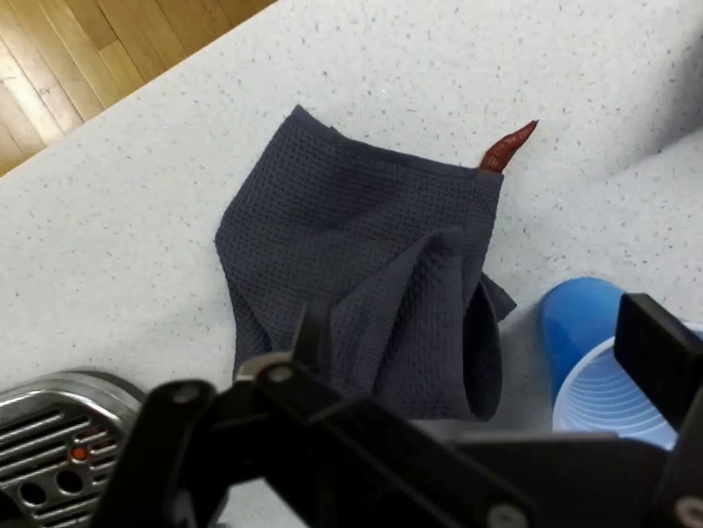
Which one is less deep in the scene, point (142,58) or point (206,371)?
point (206,371)
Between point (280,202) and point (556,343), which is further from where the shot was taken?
point (280,202)
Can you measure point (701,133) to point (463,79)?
about 5.5 inches
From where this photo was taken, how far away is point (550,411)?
about 14.2 inches
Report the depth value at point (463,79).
about 12.0 inches
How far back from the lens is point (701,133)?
about 11.7 inches
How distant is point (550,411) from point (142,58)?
about 45.0 inches
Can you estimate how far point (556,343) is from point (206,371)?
about 9.3 inches
